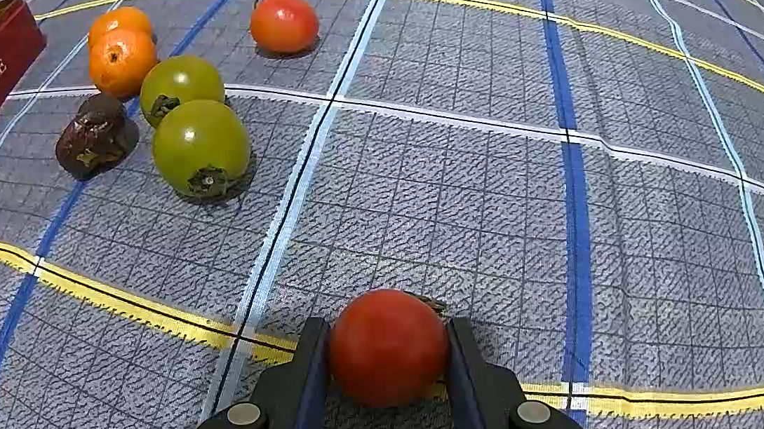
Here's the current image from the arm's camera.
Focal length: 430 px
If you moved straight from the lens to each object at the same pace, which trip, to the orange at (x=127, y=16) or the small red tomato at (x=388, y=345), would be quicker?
The small red tomato
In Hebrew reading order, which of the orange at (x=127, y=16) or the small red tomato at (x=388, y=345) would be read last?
The orange
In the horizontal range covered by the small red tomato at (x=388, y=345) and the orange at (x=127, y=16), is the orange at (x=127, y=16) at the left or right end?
Left
